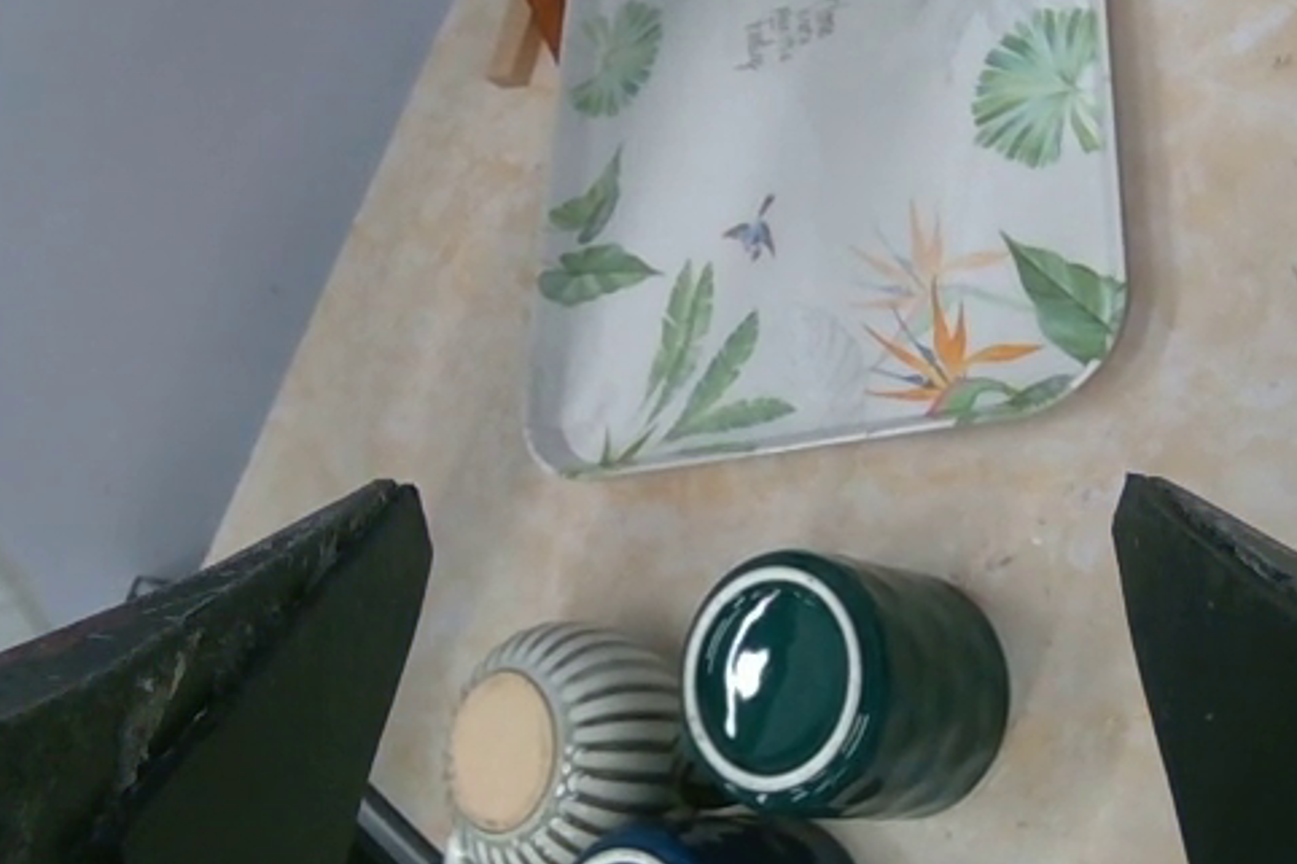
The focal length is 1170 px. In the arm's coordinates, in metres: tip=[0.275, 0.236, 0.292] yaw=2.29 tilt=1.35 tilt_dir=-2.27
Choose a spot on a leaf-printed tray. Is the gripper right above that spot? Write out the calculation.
Leaf-printed tray: at (835, 251)
Spot straight below the gripper: (1283, 724)
Gap right in the picture ≈ -0.151 m
Gap up in the picture ≈ 0.207 m
Picture right, in the arm's axes = (cos(yaw), sin(yaw)) = (cos(2.29), sin(2.29)) = (-0.659, 0.752)
Picture up, in the arm's axes = (-sin(yaw), cos(yaw)) = (-0.752, -0.659)
Move = gap right × picture right + gap up × picture up = -0.151 × (-0.659, 0.752) + 0.207 × (-0.752, -0.659) = (-0.056, -0.250) m
New position = tip + move = (0.275, 0.236) + (-0.056, -0.250) = (0.219, -0.014) m
Distance to move = √((-0.056)² + (-0.250)²) = 0.256 m
Lined up (within 0.02 m)? 0.256 ≥ 0.02, so no
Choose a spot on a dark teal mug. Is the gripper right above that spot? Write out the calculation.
Dark teal mug: at (843, 666)
Spot straight below the gripper: (1283, 724)
Gap right in the picture ≈ -0.108 m
Gap up in the picture ≈ 0.016 m
Picture right, in the arm's axes = (cos(yaw), sin(yaw)) = (cos(2.29), sin(2.29)) = (-0.659, 0.752)
Picture up, in the arm's axes = (-sin(yaw), cos(yaw)) = (-0.752, -0.659)
Move = gap right × picture right + gap up × picture up = -0.108 × (-0.659, 0.752) + 0.016 × (-0.752, -0.659) = (0.059, -0.092) m
New position = tip + move = (0.275, 0.236) + (0.059, -0.092) = (0.334, 0.144) m
Distance to move = √(0.059² + (-0.092)²) = 0.109 m
Lined up (within 0.02 m)? 0.109 ≥ 0.02, so no
